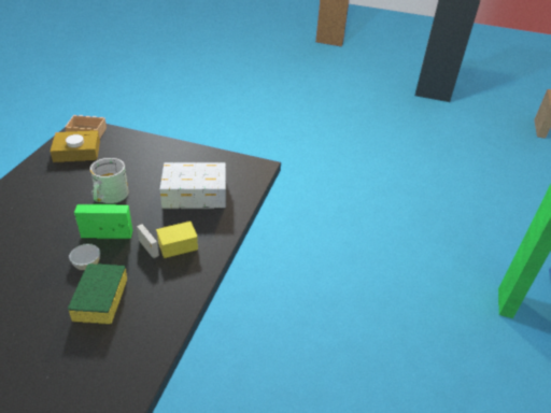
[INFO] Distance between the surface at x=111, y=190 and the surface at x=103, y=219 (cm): 11.4
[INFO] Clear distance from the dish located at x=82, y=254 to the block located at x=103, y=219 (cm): 3.9
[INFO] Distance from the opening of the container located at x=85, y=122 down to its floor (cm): 2.9
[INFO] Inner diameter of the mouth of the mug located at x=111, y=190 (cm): 6.8
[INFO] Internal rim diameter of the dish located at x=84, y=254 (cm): 5.2
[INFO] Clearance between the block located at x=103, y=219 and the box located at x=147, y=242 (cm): 1.9
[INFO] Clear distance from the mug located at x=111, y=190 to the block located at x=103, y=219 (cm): 6.0
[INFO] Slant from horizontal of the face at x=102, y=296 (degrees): 0
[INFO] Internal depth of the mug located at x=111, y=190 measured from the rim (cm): 6.5
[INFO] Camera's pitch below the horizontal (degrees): 40
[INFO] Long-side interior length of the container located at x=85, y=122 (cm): 8.0
